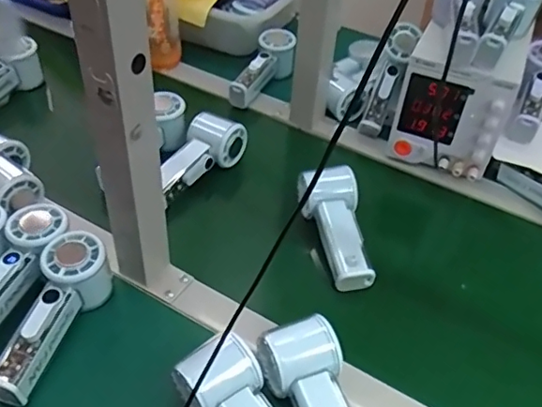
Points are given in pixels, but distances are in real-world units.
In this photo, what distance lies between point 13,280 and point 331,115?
472 mm

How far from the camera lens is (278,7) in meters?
0.911

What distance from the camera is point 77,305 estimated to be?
1.690 ft

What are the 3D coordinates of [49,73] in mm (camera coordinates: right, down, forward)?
(-346, -203, 867)

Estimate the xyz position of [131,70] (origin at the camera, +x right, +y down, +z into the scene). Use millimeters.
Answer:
(-103, -98, 411)

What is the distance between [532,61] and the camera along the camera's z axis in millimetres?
721

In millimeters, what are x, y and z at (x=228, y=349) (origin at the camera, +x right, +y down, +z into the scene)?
(-36, 122, 463)

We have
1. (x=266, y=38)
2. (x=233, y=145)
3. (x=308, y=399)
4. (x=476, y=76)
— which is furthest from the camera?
(x=266, y=38)

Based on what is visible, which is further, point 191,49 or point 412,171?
point 191,49

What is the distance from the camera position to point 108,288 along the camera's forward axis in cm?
56.0

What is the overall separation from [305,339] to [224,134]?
12.19 inches

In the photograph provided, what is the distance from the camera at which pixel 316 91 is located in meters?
0.776

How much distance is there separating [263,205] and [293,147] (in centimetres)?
10.0

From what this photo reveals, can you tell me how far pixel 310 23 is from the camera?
72.3 centimetres

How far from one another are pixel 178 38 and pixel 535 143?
55.3cm

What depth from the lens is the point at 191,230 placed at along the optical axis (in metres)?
0.770

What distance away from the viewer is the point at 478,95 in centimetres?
64.7

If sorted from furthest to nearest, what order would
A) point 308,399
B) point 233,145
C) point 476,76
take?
point 233,145 > point 476,76 > point 308,399

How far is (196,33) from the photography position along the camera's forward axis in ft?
2.978

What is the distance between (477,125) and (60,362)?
52.3 cm

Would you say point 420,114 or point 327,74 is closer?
point 420,114

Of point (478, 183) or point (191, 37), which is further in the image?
point (191, 37)

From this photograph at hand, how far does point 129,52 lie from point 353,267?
12.01 inches
